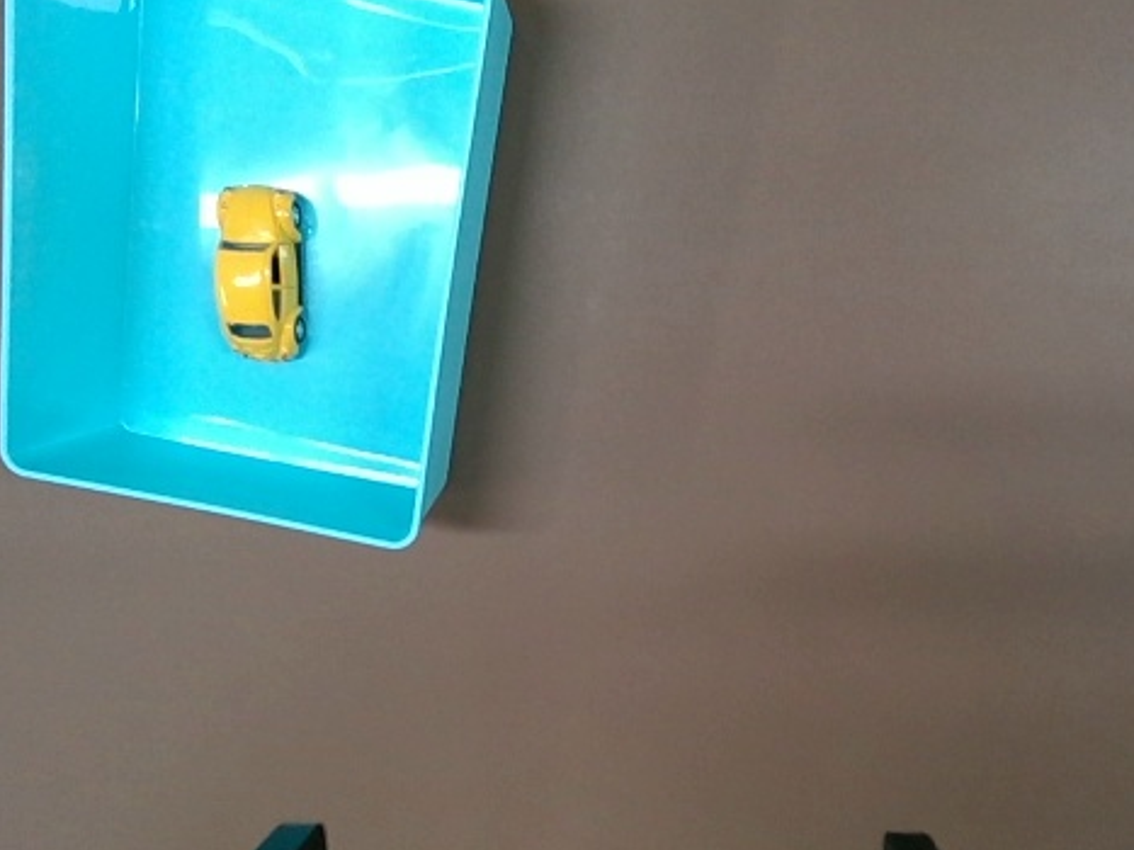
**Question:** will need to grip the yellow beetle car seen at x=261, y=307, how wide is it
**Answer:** about 1.8 in

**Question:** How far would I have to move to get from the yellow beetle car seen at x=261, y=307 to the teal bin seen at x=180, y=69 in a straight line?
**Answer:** about 6.3 in

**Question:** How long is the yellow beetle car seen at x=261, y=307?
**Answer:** about 4.1 in

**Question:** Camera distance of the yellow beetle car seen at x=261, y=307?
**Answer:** about 22.3 in

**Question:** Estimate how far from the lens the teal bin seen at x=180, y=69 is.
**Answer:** about 22.6 in

